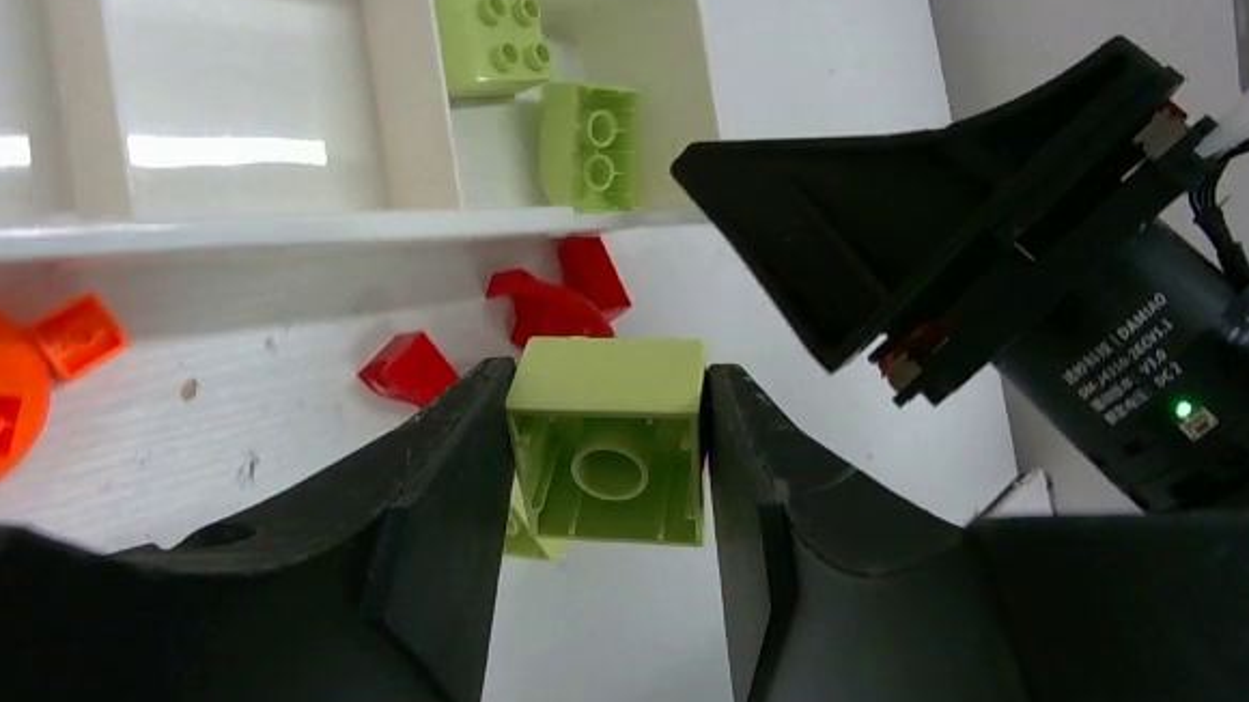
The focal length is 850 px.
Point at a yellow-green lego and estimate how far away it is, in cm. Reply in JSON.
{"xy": [601, 410], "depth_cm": 13.5}
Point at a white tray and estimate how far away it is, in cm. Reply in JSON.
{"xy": [205, 59], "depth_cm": 23.1}
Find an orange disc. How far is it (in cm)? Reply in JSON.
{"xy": [3, 362], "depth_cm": 18.0}
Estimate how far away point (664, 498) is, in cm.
15.0
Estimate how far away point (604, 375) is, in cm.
14.1
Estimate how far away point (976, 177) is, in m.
0.201
